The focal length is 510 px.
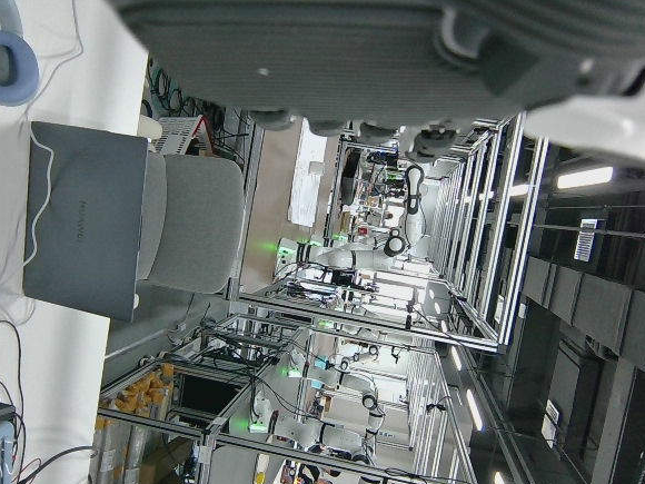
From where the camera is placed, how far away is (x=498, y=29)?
3.15 inches

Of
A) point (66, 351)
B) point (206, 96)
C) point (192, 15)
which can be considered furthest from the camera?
point (66, 351)

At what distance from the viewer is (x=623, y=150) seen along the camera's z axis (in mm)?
115

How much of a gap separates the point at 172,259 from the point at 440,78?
48.59 inches

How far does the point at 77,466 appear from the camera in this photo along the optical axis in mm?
1073

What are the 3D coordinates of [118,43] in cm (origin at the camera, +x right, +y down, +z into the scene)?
(-39.4, -38.3, 100.2)

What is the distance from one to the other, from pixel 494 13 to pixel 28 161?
96.0cm

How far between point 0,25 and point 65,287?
1.395ft

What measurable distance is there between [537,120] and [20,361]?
3.383 ft

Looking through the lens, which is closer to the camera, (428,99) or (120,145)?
(428,99)

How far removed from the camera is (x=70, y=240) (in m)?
0.889

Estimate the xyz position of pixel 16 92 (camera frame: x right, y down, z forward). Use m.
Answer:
(-0.469, -0.228, 0.794)

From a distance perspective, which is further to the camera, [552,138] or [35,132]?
[35,132]

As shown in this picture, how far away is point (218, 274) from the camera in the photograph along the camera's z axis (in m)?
1.250

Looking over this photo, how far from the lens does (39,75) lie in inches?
32.43

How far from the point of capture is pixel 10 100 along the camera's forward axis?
0.792m

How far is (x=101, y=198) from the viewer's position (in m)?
0.880

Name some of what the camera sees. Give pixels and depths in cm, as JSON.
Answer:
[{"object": "palm", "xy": [395, 38], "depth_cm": 9.0}]
